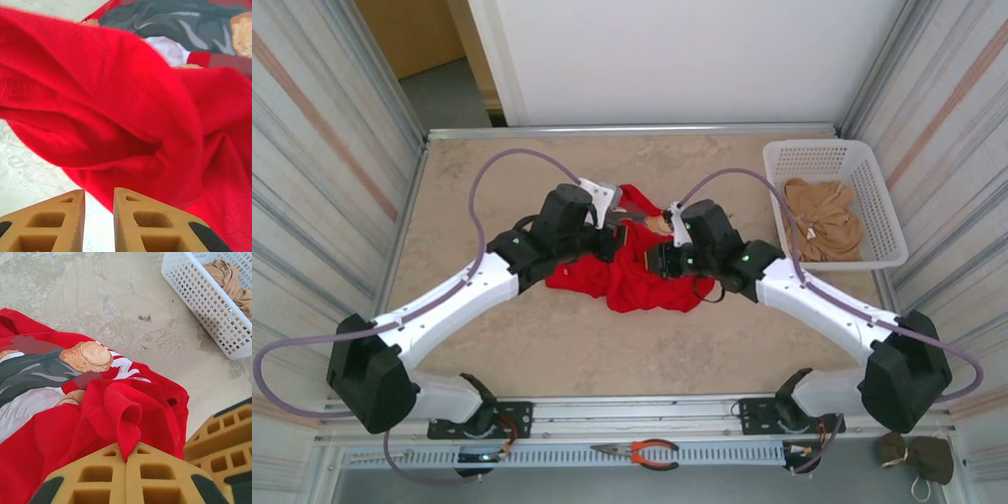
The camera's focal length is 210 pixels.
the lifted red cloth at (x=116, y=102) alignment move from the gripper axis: Right: 0.8 cm; up: 3.2 cm.
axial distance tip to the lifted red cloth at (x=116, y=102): 3.6 cm.
